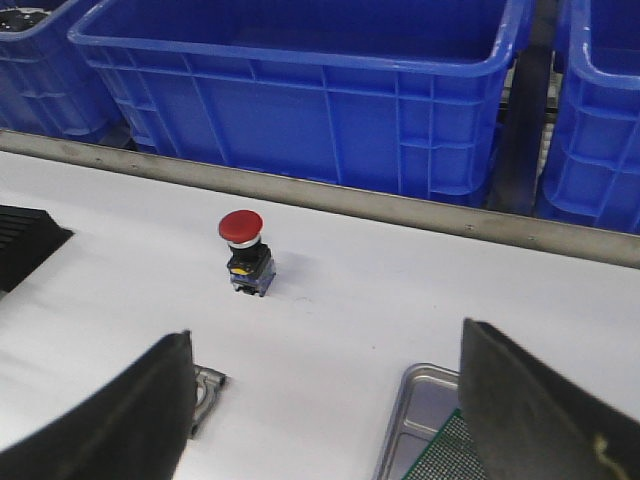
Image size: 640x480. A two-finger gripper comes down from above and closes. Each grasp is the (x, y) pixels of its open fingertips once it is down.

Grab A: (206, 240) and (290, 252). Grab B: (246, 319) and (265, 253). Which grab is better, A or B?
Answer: A

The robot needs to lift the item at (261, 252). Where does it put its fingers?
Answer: [[213, 258], [279, 240]]

